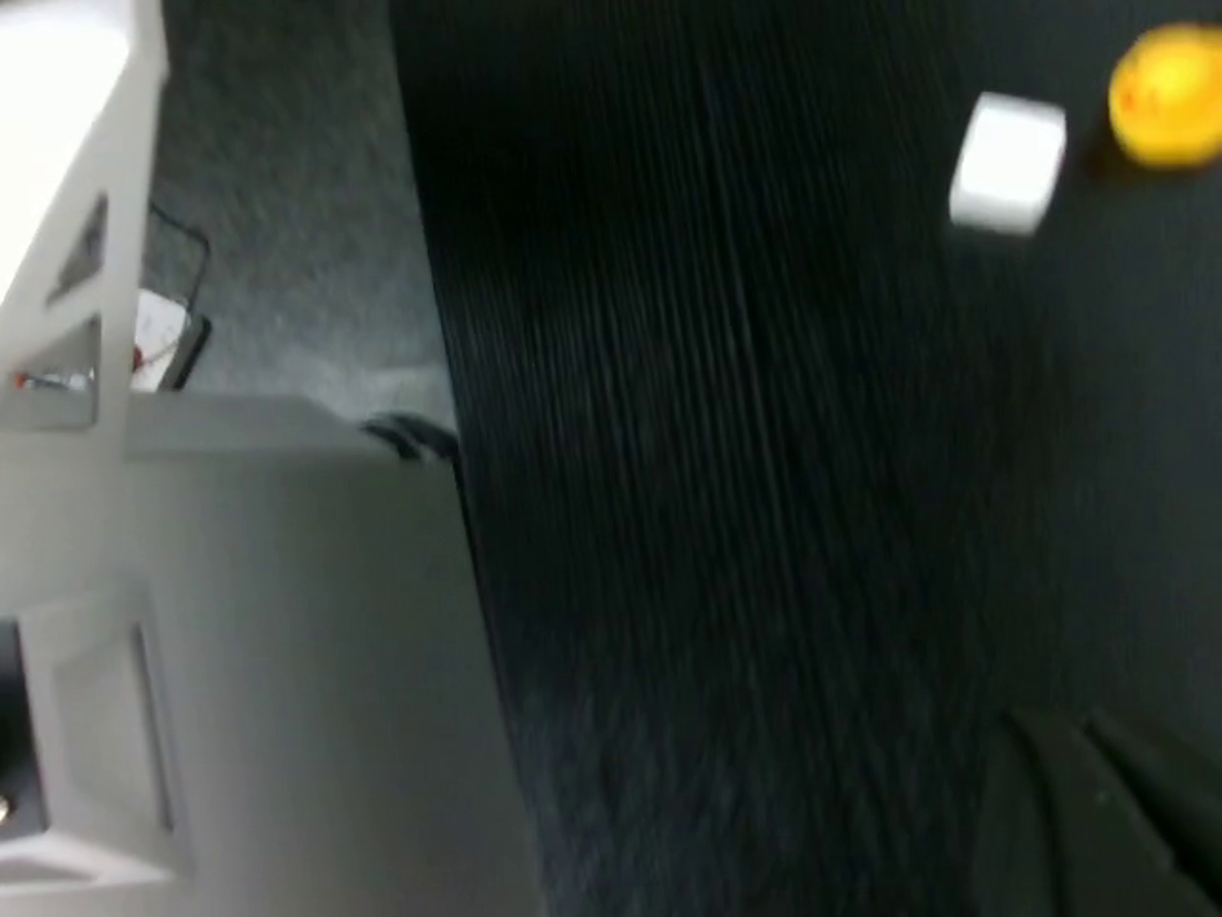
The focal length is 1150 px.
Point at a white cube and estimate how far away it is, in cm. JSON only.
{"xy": [1007, 170], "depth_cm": 47.5}
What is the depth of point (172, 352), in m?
1.34
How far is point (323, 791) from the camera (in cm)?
74.9
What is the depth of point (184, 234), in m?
1.37
